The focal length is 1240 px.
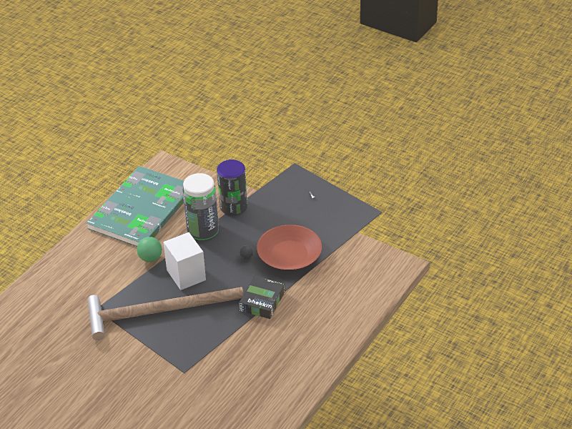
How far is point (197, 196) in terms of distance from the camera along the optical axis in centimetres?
276.0

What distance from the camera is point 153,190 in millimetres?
2961

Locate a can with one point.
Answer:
[232,186]

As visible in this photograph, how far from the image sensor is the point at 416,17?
4.446 metres

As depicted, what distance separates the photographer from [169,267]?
2.757 meters

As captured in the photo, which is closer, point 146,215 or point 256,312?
point 256,312

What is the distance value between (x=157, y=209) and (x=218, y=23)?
186.9 centimetres

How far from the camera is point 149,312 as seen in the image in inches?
105.11

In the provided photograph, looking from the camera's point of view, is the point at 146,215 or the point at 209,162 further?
the point at 209,162

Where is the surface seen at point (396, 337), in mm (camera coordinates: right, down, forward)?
(308, 342, 3468)

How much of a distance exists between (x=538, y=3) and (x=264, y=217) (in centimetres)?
219.9

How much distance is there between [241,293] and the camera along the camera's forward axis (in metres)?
2.695

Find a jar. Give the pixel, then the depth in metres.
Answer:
(200, 206), 2.775 metres

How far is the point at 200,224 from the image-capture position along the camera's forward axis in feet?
9.224

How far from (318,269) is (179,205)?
0.388 meters

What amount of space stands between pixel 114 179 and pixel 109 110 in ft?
1.201

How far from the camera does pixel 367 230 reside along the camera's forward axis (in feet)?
12.437

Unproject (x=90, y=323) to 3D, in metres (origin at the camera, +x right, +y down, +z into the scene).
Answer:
(-0.417, 0.233, 2.650)
